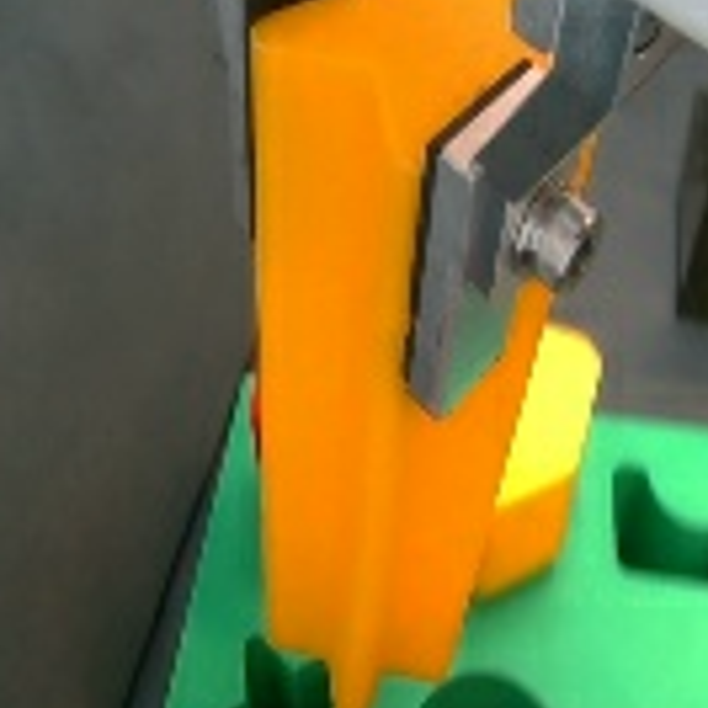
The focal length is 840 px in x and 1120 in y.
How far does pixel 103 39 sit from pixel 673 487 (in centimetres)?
30.2

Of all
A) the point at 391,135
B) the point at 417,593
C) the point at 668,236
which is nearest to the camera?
the point at 391,135

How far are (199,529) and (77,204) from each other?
12.4 centimetres

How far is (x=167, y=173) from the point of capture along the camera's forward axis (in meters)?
0.42

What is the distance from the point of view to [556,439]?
279mm

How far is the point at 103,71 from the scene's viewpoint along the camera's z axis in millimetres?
405

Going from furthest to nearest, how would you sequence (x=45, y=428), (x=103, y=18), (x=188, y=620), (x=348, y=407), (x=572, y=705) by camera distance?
1. (x=103, y=18)
2. (x=45, y=428)
3. (x=188, y=620)
4. (x=572, y=705)
5. (x=348, y=407)

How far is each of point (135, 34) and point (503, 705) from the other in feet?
0.99

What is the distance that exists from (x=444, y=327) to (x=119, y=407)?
26.4 centimetres

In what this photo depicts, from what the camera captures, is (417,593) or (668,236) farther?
(668,236)

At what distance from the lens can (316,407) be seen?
163mm

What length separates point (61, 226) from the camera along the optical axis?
1.206 feet

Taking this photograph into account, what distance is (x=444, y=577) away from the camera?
19.3 cm

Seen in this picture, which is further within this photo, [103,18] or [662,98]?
[662,98]

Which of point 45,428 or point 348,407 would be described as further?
point 45,428

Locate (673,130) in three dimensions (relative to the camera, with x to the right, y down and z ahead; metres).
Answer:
(0.194, -0.101, 0.528)

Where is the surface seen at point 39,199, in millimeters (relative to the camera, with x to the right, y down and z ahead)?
(-138, -51, 363)

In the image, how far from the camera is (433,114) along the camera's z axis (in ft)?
0.41

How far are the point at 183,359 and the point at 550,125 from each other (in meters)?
0.30

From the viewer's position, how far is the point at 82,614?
329 millimetres

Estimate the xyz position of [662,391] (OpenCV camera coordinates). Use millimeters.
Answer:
(152, 14, 419)

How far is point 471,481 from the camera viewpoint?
17.5 centimetres
